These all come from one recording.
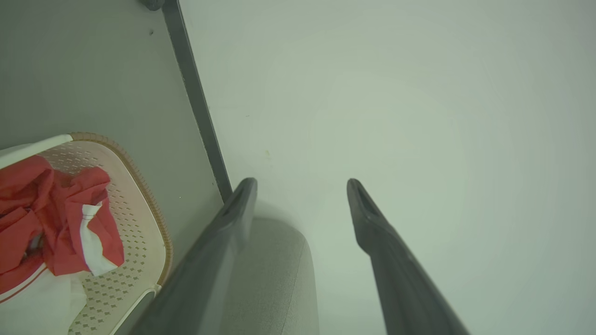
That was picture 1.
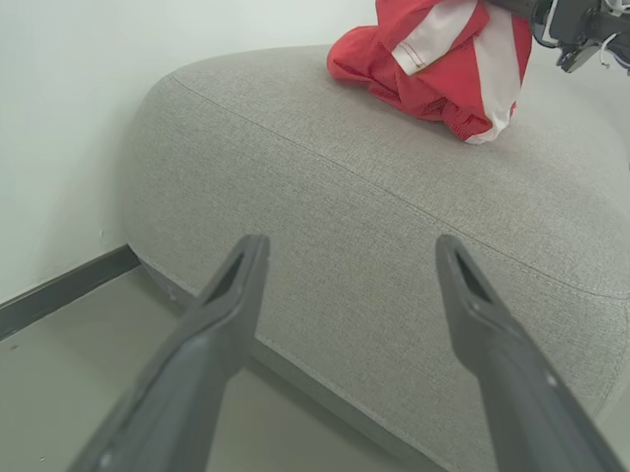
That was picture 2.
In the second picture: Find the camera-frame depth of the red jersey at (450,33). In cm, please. It's about 34.4 centimeters away.
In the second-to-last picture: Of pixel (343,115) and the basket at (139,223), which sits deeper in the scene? Pixel (343,115), it's more distant.
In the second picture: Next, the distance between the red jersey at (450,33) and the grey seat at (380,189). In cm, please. I'd say 14.5 centimeters.
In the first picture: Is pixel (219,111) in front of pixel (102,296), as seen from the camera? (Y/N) N
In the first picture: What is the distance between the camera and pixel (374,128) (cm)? That's 58.1 centimeters.
